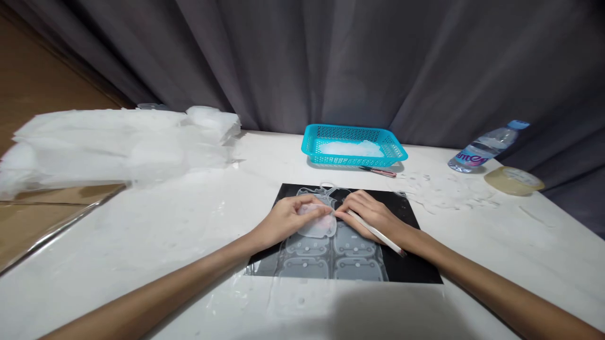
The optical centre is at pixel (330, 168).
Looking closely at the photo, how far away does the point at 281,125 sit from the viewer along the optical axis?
1.698 ft

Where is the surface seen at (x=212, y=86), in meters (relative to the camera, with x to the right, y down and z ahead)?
(-0.301, -0.278, 0.386)

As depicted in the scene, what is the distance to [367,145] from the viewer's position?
51.6 centimetres

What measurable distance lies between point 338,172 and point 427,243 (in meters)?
0.26

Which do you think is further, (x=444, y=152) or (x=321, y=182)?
(x=444, y=152)

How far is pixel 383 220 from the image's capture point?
23.8cm

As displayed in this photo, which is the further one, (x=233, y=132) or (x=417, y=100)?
(x=233, y=132)

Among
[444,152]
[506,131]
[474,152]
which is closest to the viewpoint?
[506,131]

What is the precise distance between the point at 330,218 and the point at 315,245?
5.9 centimetres

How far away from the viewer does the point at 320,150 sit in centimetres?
47.1

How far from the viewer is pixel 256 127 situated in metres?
0.52

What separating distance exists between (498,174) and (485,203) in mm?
142

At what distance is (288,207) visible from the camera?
0.791ft

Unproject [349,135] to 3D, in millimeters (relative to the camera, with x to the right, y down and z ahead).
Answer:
(66, -153, 528)

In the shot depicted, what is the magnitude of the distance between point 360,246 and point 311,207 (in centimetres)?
12.1

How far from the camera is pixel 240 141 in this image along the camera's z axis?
0.46 meters

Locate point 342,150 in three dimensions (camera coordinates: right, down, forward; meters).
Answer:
(0.038, -0.078, 0.470)

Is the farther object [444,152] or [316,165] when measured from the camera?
[444,152]

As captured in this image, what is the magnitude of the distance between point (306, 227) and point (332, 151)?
0.29m

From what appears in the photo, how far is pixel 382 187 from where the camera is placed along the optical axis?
1.241 feet

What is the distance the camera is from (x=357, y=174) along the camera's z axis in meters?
0.41

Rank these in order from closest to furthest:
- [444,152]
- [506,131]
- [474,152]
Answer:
[506,131] < [474,152] < [444,152]

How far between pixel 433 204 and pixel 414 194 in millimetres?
47
